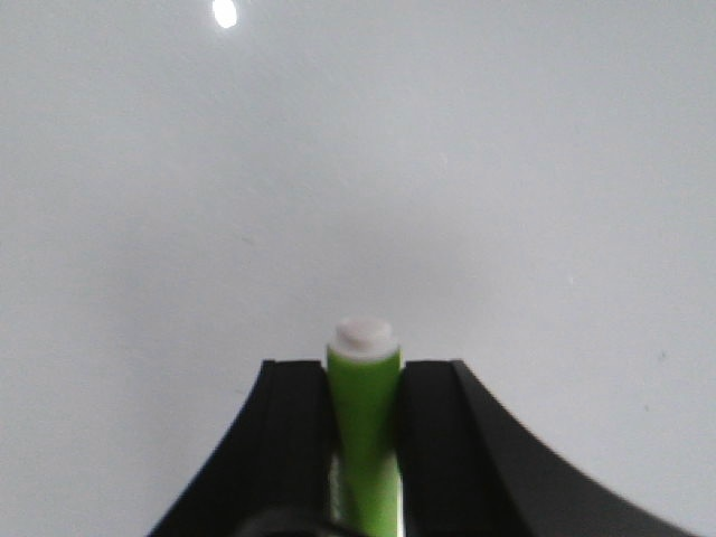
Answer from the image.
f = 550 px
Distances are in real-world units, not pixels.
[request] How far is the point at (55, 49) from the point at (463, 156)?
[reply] A string stretched from the point at (55, 49) to the point at (463, 156) would measure 177 mm.
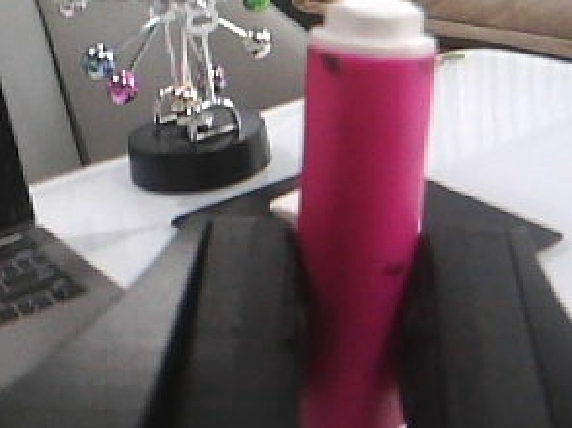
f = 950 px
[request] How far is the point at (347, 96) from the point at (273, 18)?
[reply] A string stretched from the point at (347, 96) to the point at (273, 18) would measure 842 mm.
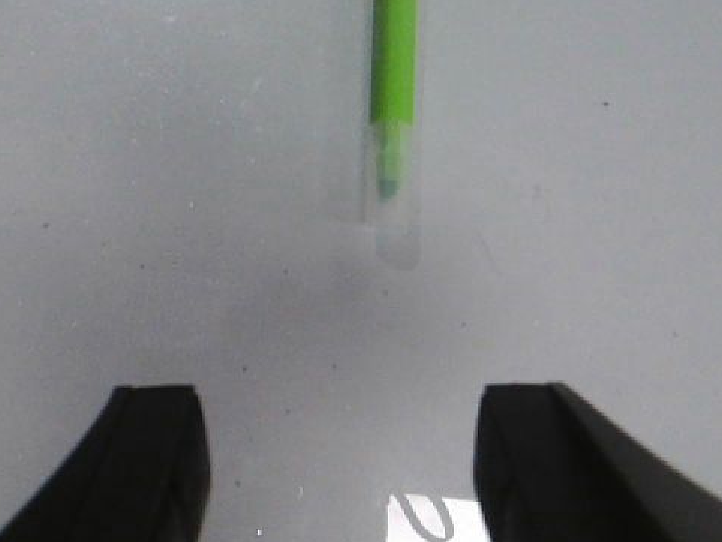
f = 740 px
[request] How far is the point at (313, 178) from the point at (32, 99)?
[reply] A string stretched from the point at (313, 178) to the point at (32, 99) would measure 108 mm.
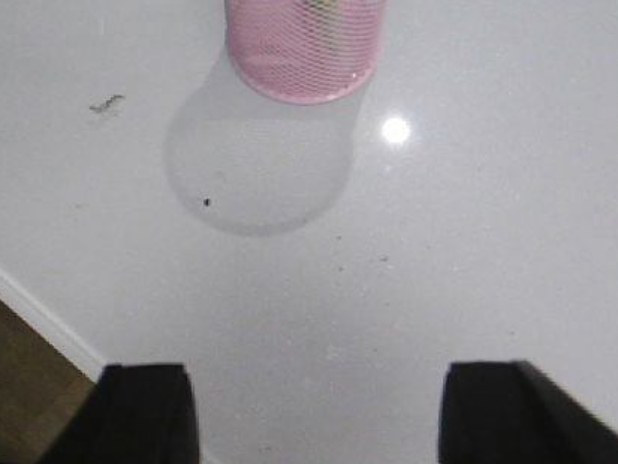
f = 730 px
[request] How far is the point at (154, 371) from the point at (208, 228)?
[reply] A string stretched from the point at (154, 371) to the point at (208, 228) would measure 239 mm.
